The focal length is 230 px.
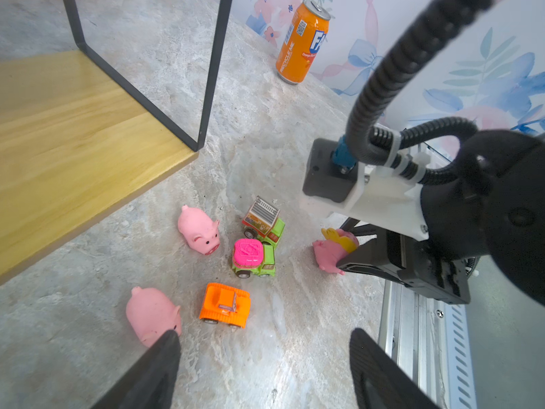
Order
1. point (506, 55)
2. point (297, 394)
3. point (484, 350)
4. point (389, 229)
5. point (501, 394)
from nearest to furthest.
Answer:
point (389, 229)
point (297, 394)
point (501, 394)
point (484, 350)
point (506, 55)

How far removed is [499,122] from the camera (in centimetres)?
51.9

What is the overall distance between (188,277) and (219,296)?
0.042m

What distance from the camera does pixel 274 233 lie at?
0.814ft

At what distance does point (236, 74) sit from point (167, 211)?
297 mm

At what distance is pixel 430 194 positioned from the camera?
0.166 metres

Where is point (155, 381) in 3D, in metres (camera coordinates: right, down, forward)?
(-0.037, 0.053, 0.070)

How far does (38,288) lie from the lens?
167 mm

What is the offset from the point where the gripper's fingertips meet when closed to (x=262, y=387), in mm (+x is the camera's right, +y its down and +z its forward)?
(-5, 96, 103)

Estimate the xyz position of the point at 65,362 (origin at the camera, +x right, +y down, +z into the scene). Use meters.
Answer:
(-0.147, 0.104, 0.154)

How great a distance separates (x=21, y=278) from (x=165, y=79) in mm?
288

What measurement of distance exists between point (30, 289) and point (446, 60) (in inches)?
28.31

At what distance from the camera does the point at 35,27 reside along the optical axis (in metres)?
0.290

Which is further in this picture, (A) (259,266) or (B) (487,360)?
(B) (487,360)

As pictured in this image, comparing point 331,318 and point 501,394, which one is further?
point 501,394

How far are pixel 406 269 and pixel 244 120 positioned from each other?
0.978ft

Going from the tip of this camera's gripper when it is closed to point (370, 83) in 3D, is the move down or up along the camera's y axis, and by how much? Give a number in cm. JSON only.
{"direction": "up", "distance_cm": 8.8}

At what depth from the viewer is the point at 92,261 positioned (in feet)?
0.624

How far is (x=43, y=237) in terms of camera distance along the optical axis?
0.576ft

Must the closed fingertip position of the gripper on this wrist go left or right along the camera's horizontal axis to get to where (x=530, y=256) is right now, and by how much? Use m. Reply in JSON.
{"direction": "right", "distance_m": 0.092}

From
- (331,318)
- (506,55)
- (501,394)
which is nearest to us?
(331,318)

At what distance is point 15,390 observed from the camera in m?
0.138

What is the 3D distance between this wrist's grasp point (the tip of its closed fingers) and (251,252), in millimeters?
125

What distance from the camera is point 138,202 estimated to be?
0.760 feet

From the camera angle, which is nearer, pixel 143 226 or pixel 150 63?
pixel 143 226

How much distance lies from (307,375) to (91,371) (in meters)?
0.178

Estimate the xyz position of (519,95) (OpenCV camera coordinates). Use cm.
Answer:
(49.3, -20.3, 47.9)
